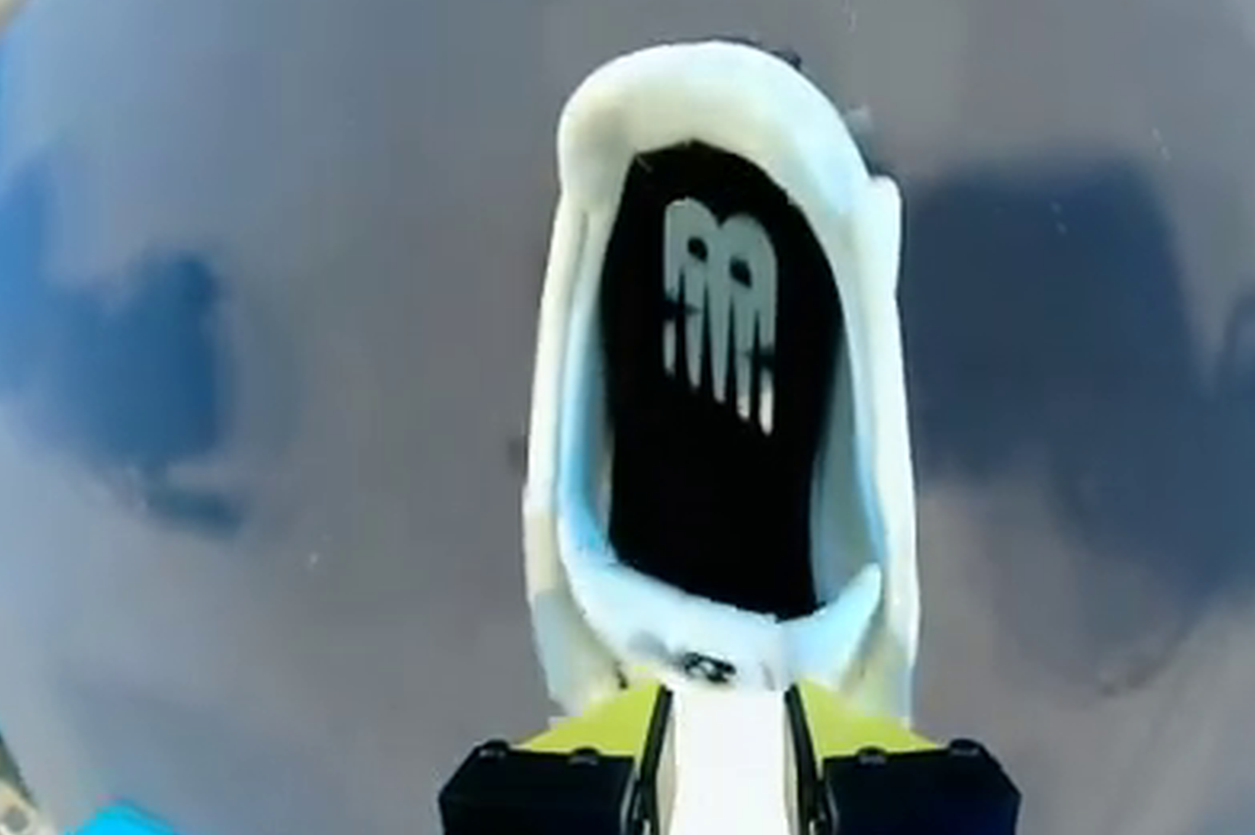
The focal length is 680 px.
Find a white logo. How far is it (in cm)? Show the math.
Location: (718, 267)
Edges: (677, 315), (773, 315)
Size in the image = 773 - 677 = 96 px
Real size: about 2.4 cm
Depth = focal length * real size / size in the image = 680 * 2.4 / 96 = 17.0 cm
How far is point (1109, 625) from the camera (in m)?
0.219
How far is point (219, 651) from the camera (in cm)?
26.1
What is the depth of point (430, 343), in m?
0.222
